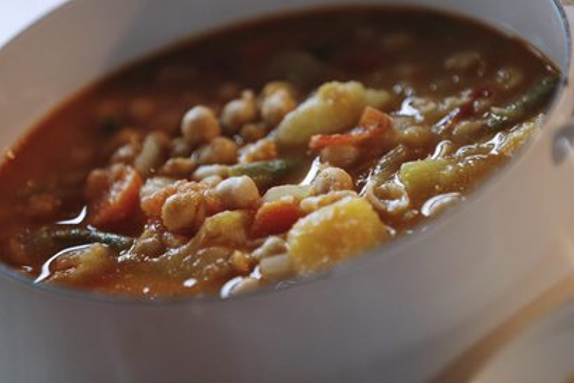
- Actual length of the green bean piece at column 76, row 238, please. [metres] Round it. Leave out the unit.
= 0.03
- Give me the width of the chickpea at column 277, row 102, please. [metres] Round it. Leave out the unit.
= 0.01
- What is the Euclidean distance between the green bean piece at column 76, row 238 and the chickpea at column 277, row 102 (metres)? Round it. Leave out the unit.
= 0.08
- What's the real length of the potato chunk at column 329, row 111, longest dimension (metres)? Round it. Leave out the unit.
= 0.03
